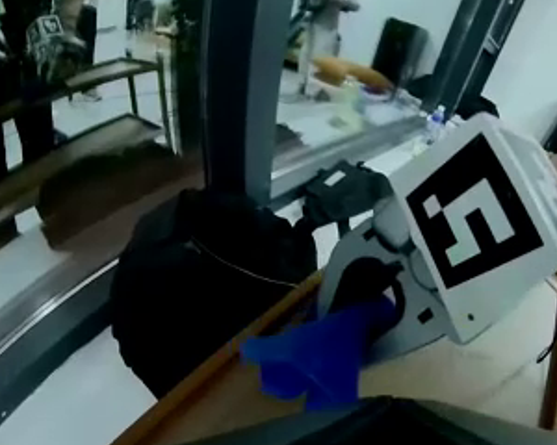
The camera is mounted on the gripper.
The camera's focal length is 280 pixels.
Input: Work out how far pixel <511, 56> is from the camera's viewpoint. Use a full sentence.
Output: The camera's distance to pixel <511, 56> comes out to 5.8 feet.
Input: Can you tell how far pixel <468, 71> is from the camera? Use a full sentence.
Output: Pixel <468, 71> sits 4.7 feet from the camera.
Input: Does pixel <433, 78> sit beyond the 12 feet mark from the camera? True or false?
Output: false
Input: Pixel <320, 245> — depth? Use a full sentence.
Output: The camera sees pixel <320, 245> at a depth of 2.3 feet.
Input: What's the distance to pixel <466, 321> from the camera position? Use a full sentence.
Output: The estimated depth of pixel <466, 321> from the camera is 0.3 feet.
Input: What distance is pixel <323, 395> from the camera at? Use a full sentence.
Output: The camera's distance to pixel <323, 395> comes out to 0.5 feet.
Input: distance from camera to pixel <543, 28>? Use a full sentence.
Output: Pixel <543, 28> lies at roughly 4.9 feet from the camera.
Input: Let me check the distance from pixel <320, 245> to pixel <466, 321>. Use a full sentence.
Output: Between pixel <320, 245> and pixel <466, 321>, the distance is 2.0 feet.
